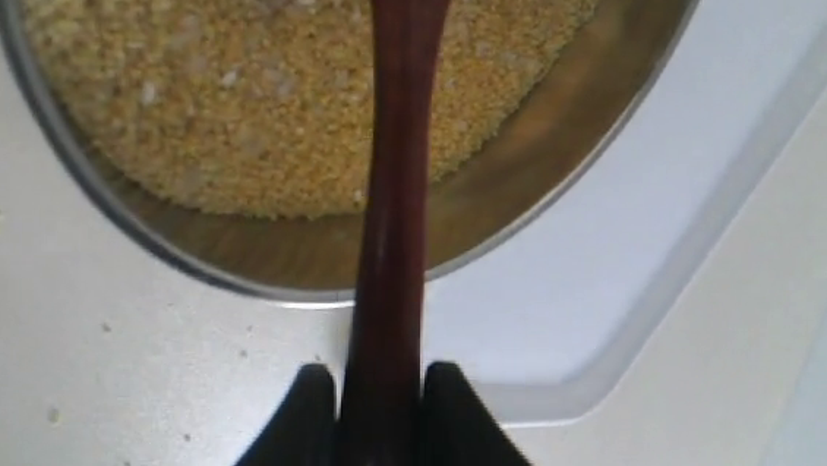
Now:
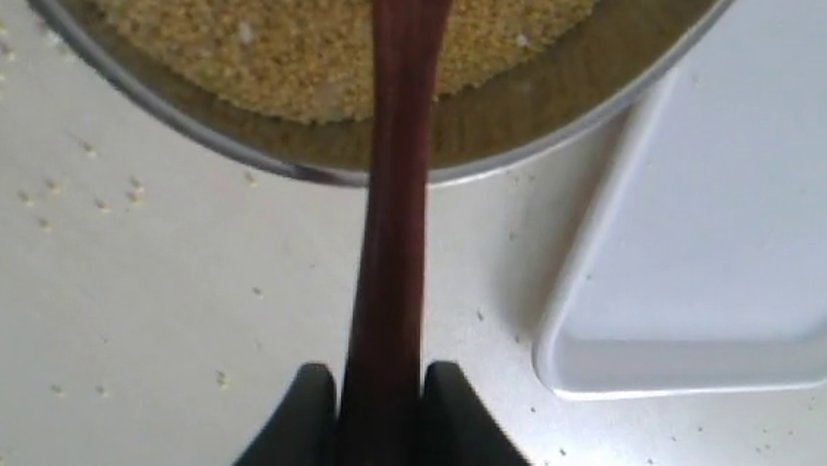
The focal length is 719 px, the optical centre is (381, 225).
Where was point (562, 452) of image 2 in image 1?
hidden
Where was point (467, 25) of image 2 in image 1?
hidden
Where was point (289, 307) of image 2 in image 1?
[137, 343]
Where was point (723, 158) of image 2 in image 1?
hidden
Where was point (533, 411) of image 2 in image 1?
hidden
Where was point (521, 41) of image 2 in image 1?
hidden
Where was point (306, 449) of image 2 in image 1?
on the gripper
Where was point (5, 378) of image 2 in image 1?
out of view
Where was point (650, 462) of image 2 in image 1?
out of view
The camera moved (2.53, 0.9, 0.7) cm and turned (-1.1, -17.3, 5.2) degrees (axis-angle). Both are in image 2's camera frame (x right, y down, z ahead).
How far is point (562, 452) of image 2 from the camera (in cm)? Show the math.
Same point in image 1: hidden, so can't triangulate
Depth ≈ 30.2 cm
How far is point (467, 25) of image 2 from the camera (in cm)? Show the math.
Same point in image 1: hidden, so can't triangulate
Depth ≈ 13.8 cm
